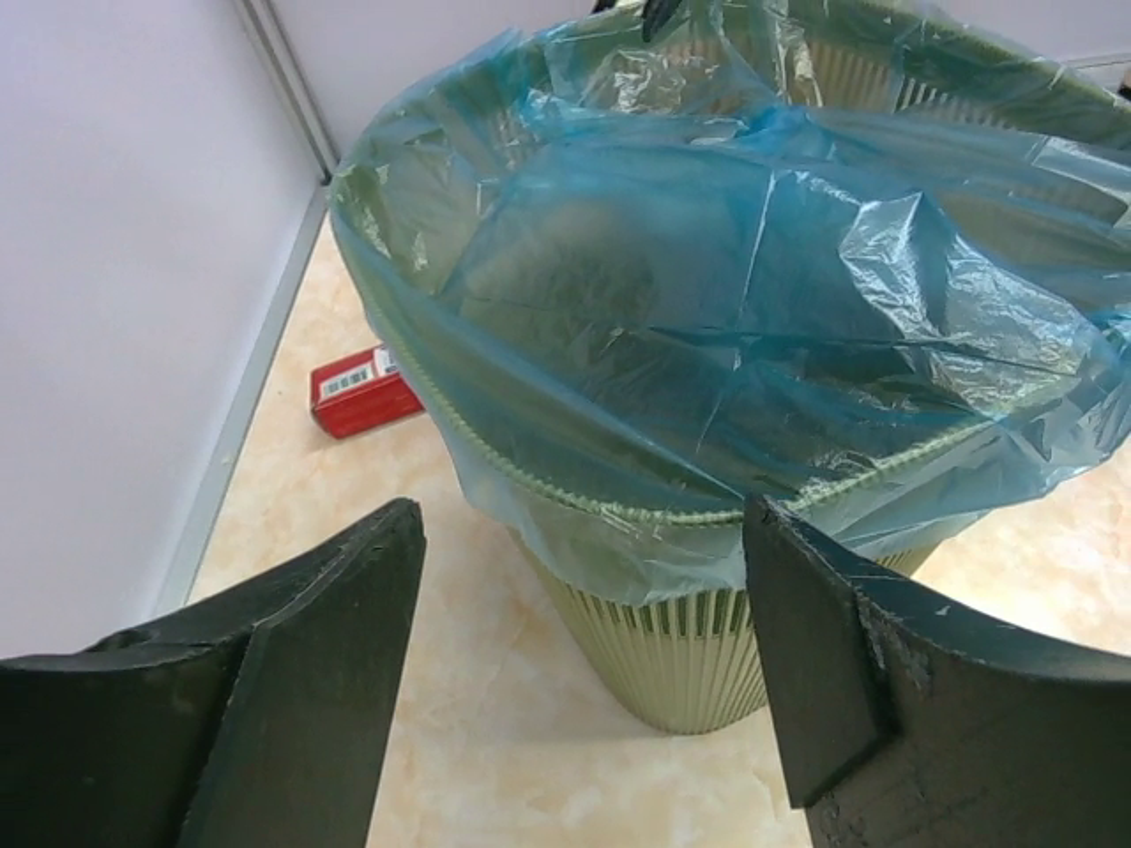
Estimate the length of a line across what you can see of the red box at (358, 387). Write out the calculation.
Actual span ≈ 6.1 cm
Edges: (349, 357), (372, 428)
Span in the image = √((372 − 349)² + (428 − 357)²) = 75 px
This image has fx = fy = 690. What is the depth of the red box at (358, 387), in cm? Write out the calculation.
Distance = focal length × actual span ÷ span in the image = 690 × 6.1 ÷ 75 = 56.1 cm
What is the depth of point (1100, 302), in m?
0.17
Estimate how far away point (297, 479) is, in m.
0.56
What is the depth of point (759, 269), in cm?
19.7
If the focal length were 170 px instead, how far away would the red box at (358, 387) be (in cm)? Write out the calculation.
Distance = focal length × actual span ÷ span in the image = 170 × 6.1 ÷ 75 = 13.8 cm
